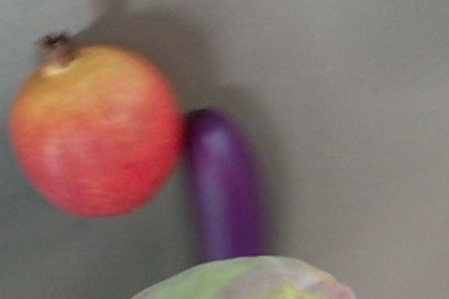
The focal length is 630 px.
Question: how wide the fruit at pixel x=97, y=122 is (m)?
Answer: 0.074m

Question: How much distance separates the camera from the fruit at pixel x=97, y=122 (m)?
Answer: 0.257m

